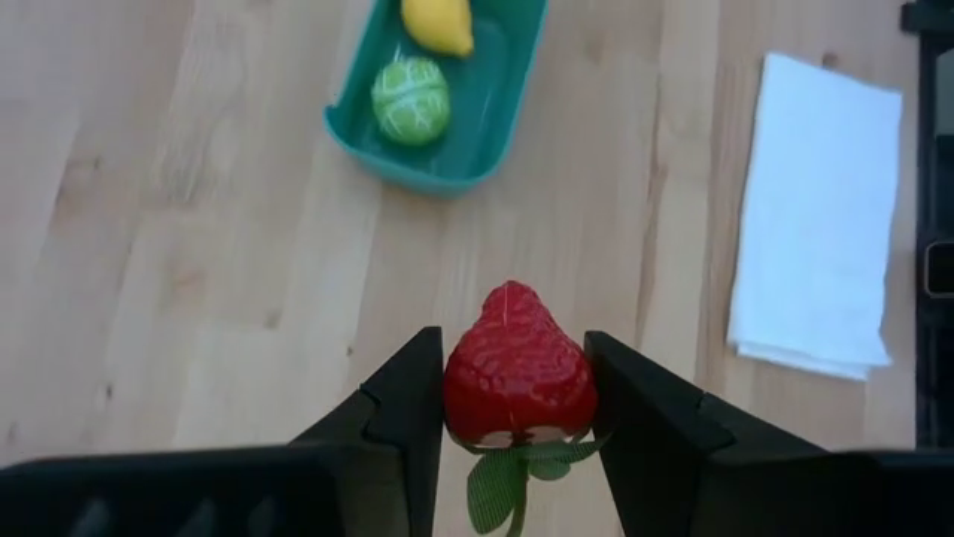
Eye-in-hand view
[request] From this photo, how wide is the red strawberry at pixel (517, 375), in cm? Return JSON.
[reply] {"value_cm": 2.6}
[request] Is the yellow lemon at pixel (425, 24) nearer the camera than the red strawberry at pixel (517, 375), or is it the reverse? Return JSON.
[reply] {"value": "red strawberry"}
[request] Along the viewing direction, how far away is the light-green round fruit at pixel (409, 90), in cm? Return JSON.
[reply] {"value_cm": 28.2}
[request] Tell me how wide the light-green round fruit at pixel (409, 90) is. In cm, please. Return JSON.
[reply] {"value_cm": 4.4}
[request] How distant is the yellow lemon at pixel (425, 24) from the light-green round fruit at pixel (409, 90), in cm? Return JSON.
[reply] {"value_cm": 5.3}
